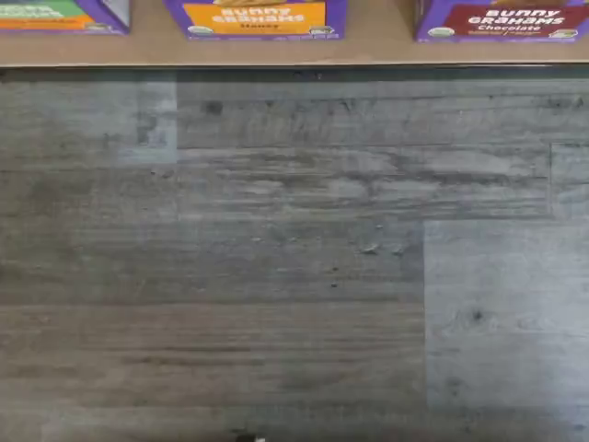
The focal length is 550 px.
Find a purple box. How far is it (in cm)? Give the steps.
Position in the image: (282, 20)
Edge pixels: (176, 20), (345, 20)
Span in the image = 345 - 176 = 169 px
True span ≈ 13.4 cm
Distance = focal length × true span / span in the image = 550 × 13.4 / 169 = 43.6 cm
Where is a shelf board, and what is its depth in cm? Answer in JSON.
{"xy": [379, 39], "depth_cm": 48.7}
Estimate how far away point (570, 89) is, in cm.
54.9
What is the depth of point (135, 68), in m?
0.513
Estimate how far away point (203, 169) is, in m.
0.560
